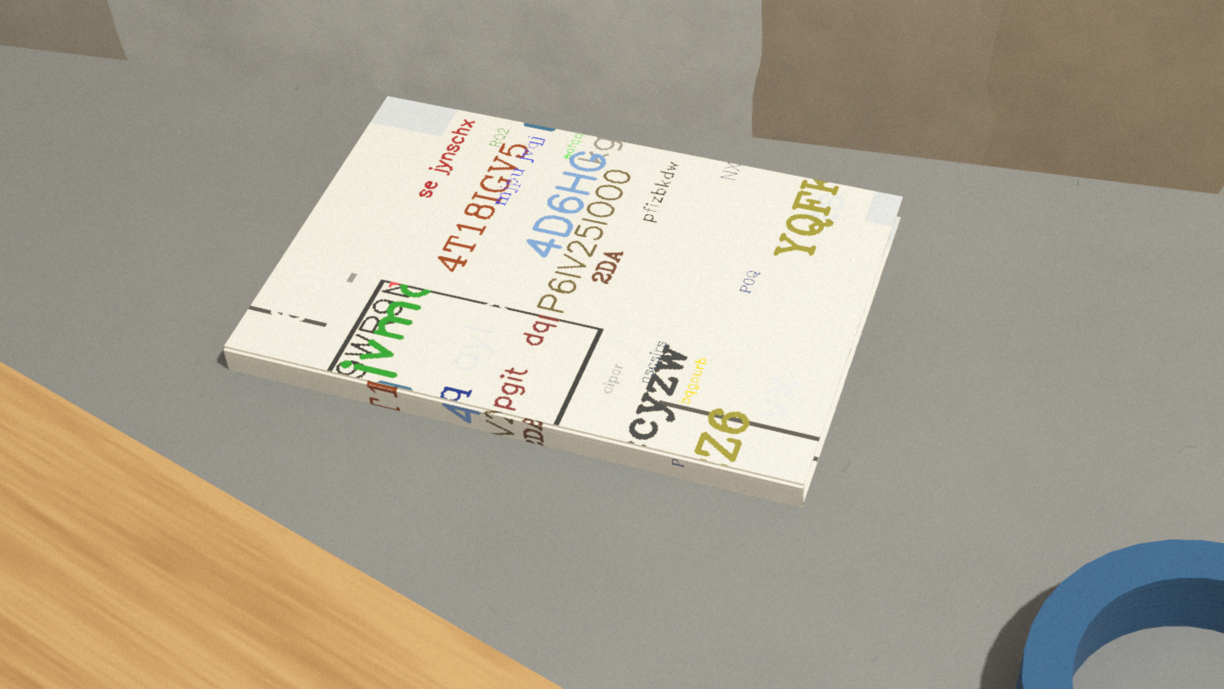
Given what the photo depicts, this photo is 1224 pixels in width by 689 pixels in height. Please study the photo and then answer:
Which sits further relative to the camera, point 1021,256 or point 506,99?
point 506,99

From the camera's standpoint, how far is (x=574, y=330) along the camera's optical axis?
23.85 inches

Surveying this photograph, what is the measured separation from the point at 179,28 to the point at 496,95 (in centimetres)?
18.0

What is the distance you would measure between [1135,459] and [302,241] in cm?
29.0

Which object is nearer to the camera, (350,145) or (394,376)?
(394,376)

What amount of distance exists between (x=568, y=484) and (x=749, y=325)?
8.3 cm

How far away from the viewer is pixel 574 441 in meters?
0.580

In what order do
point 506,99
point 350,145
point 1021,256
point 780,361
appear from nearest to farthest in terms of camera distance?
point 780,361
point 1021,256
point 350,145
point 506,99

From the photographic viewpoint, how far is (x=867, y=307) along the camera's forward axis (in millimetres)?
622

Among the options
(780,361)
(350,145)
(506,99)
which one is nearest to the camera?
(780,361)

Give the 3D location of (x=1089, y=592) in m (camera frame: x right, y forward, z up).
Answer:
(0.134, 0.511, -0.069)

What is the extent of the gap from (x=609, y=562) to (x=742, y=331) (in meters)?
0.096

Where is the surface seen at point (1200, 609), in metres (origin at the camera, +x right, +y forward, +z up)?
(0.169, 0.524, -0.076)

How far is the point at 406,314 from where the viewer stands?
0.614m

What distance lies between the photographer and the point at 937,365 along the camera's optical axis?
0.604 meters

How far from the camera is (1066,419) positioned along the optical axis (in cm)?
58.6

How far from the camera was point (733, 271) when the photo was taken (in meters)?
0.622

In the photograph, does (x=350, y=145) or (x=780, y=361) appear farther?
(x=350, y=145)

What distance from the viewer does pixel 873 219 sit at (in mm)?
637

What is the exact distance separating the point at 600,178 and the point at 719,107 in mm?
312

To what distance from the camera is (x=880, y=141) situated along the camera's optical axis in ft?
3.107

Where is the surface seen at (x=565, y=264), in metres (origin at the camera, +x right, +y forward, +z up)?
(-0.016, 0.627, 0.027)

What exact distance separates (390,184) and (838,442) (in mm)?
192
